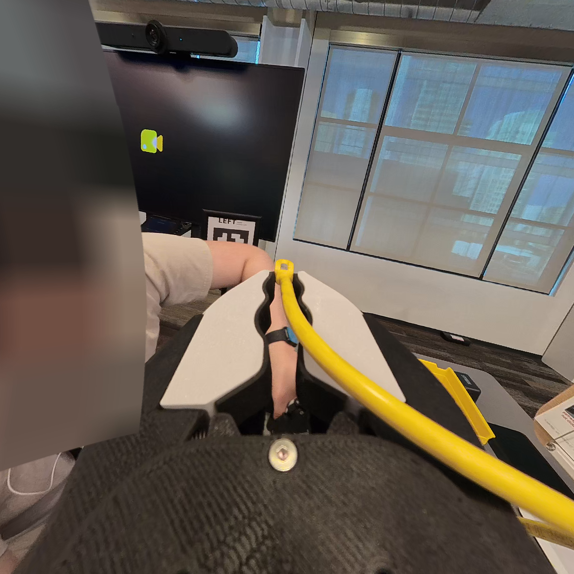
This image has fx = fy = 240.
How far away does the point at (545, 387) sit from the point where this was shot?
~2.26 meters
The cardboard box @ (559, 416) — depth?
~0.40 meters
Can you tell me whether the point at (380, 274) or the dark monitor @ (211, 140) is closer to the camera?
The dark monitor @ (211, 140)
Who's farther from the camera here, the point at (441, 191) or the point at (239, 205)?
The point at (441, 191)
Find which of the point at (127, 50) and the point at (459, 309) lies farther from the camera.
The point at (459, 309)
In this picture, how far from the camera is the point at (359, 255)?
~2.95 meters
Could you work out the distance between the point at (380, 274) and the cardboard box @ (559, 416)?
~2.67 meters
